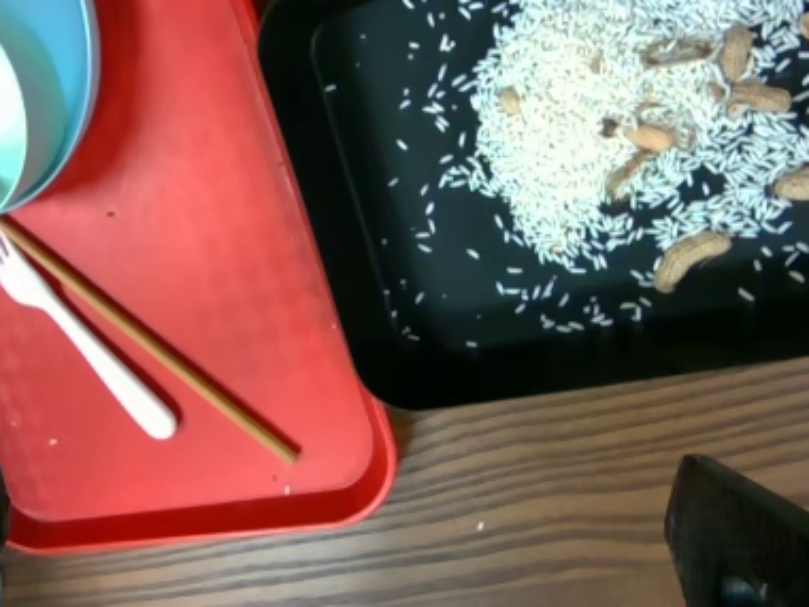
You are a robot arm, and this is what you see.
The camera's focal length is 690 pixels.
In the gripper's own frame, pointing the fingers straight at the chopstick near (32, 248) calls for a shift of 0.171 m to the left and 0.096 m down.
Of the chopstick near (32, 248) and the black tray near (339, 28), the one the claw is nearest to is the black tray.
